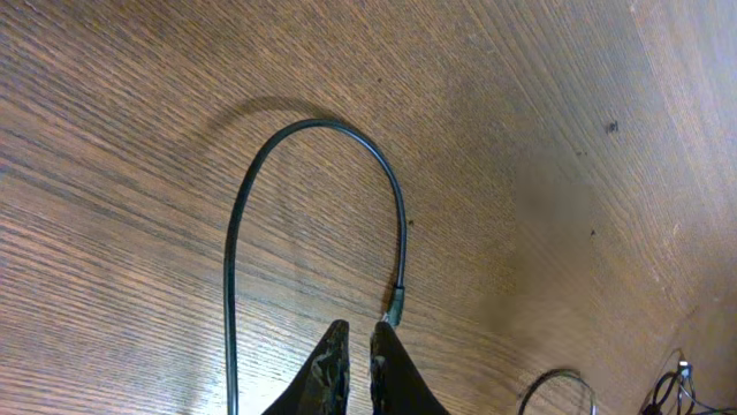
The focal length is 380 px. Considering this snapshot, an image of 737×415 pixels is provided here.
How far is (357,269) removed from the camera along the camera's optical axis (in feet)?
0.608

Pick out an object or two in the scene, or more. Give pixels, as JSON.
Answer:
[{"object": "cables", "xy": [317, 122]}]

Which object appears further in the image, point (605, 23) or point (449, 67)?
point (605, 23)

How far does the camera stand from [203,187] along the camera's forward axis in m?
0.141

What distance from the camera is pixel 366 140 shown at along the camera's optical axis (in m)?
0.171

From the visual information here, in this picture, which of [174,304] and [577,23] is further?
[577,23]

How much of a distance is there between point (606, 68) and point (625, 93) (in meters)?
0.035

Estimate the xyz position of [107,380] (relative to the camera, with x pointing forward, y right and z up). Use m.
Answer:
(0.138, -0.098, -0.065)

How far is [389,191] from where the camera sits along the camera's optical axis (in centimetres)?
18.5

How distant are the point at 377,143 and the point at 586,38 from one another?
6.60 inches

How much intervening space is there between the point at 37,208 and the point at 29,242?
0.45 inches

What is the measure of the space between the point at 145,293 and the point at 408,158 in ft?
0.415

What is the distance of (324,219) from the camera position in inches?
6.69

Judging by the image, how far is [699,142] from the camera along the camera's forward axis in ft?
1.179

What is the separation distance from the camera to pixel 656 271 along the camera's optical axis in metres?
0.375

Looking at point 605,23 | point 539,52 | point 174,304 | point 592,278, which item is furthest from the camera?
point 592,278

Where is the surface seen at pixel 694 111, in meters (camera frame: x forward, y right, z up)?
(0.338, 0.298, 0.089)

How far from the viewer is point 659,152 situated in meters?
0.321
